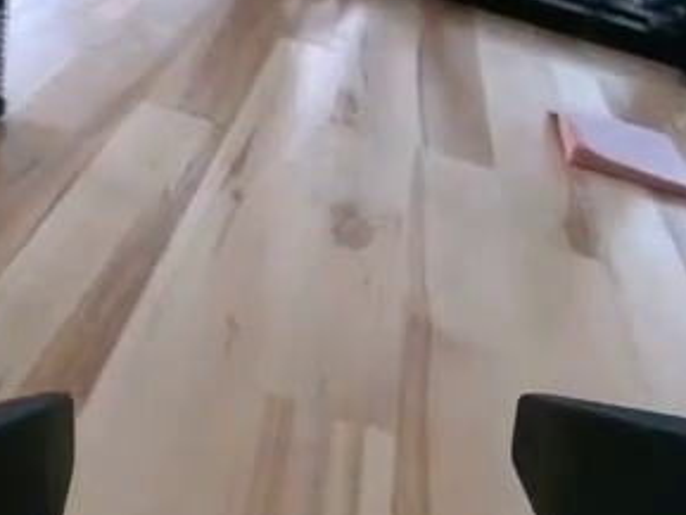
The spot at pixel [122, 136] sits thirty-four centimetres from the camera.
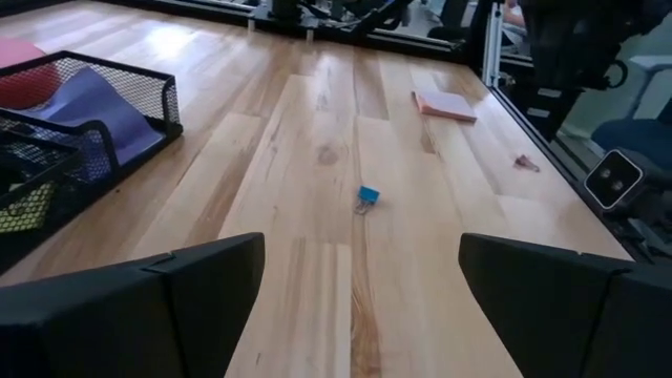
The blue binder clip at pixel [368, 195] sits twenty-eight centimetres from the camera.
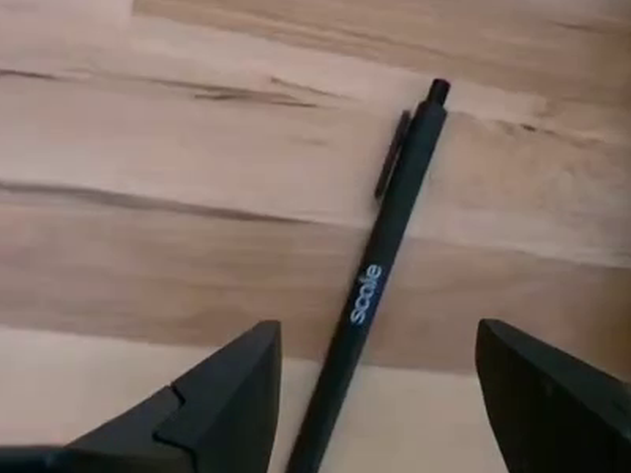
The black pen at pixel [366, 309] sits sixteen centimetres from the camera.
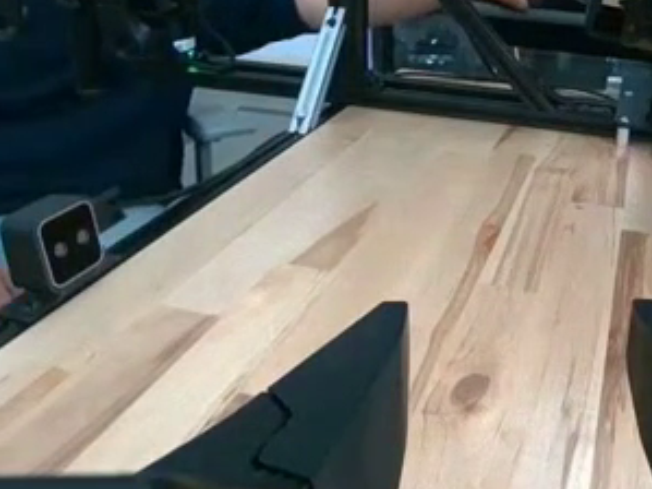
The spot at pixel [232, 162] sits sixty-nine centimetres from the camera.
